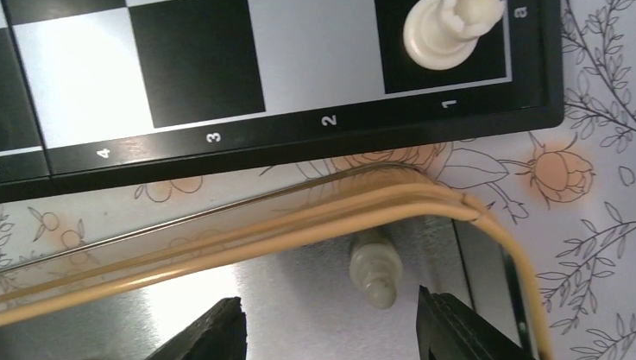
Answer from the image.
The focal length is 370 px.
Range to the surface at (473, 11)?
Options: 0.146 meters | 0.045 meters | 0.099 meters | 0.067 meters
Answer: 0.067 meters
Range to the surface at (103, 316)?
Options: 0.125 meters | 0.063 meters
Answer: 0.125 meters
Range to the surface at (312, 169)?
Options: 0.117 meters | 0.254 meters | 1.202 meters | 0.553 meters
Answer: 0.117 meters
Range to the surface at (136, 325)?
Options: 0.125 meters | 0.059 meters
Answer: 0.125 meters
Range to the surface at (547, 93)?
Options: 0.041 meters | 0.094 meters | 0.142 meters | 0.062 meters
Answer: 0.094 meters
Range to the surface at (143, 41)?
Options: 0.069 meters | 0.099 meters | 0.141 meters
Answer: 0.099 meters
